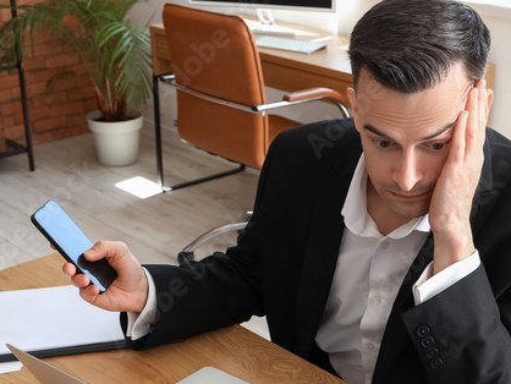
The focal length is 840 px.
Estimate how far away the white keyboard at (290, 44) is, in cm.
373.2
